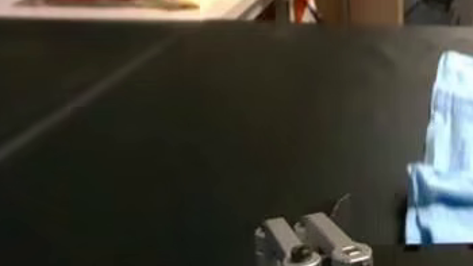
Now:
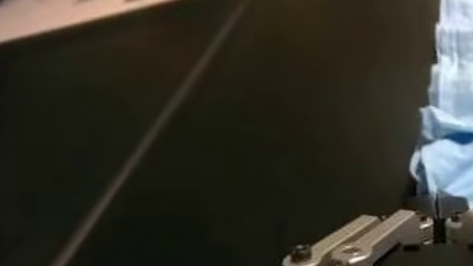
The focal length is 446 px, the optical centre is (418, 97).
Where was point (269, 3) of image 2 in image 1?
[185, 56]
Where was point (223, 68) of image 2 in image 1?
[83, 130]
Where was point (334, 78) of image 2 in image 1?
[223, 189]
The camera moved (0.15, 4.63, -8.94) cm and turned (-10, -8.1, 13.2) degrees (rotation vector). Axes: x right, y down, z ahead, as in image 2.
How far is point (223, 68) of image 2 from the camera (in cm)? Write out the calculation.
Same point in image 1: (83, 130)
Lens distortion: small
With the camera's turn undone = (83, 130) rotated by (10, 8.1, -13.2) degrees = (181, 115)
Disparity in y = 115 - 68 = 47 px
Pixels from centre = 115 - 97 = 18 px
Depth = (focal length * move down - pixels from centre * move ahead) / disparity = (446 * 4.63 - 18 * (-8.94)) / 47 = (2064.98 - (-160.92)) / 47 = 2225.9 / 47 = 47.4 cm
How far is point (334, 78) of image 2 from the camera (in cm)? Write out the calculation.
Same point in image 1: (223, 189)
Lens distortion: small
With the camera's turn undone = (223, 189) rotated by (10, 8.1, -13.2) degrees = (313, 140)
Disparity in y = 140 - 78 = 62 px
Pixels from centre = 140 - 97 = 43 px
Depth = (focal length * move down - pixels from centre * move ahead) / disparity = (446 * 4.63 - 43 * (-8.94)) / 62 = (2064.98 - (-384.42)) / 62 = 2449.4 / 62 = 39.5 cm
